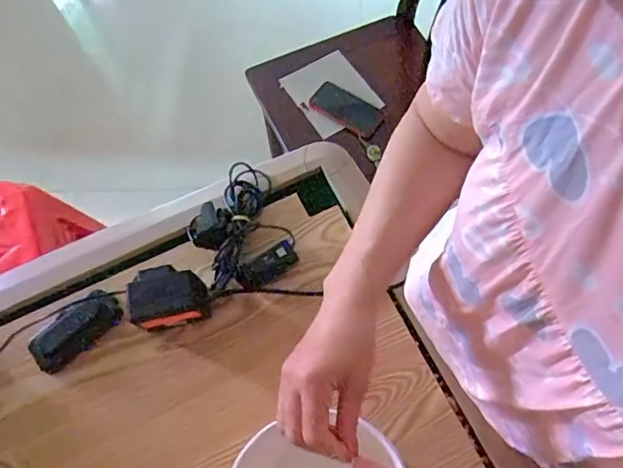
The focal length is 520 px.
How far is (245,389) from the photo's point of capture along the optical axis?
61.9 centimetres

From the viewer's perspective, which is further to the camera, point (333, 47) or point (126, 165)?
point (126, 165)

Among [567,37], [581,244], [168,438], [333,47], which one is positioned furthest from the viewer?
[333,47]

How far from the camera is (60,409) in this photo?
0.626 metres

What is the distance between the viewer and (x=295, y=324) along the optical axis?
2.093 feet

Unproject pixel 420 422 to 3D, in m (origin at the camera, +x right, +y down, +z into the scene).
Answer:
(0.123, 0.212, 0.582)

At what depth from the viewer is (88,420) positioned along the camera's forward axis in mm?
621

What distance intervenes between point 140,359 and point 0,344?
16.8cm

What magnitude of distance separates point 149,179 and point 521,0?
5.108ft

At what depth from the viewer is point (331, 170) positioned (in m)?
0.727

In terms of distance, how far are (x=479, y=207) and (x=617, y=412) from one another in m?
0.150

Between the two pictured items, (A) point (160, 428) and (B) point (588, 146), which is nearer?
(B) point (588, 146)

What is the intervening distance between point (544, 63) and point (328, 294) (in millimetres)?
245

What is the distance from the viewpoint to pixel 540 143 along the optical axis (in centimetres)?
29.5

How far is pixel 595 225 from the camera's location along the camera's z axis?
27.8cm

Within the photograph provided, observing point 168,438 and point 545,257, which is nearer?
point 545,257

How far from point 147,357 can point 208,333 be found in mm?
76

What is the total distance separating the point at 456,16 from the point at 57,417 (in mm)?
597

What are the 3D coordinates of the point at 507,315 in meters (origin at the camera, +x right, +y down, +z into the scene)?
(0.139, 0.058, 0.363)

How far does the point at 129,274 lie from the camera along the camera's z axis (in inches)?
26.92

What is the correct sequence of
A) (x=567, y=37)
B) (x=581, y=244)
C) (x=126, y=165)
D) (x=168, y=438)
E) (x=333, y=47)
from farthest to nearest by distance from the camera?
1. (x=126, y=165)
2. (x=333, y=47)
3. (x=168, y=438)
4. (x=581, y=244)
5. (x=567, y=37)

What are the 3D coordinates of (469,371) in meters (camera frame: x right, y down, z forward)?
(0.150, 0.130, 0.487)

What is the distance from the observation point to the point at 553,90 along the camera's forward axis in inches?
10.91
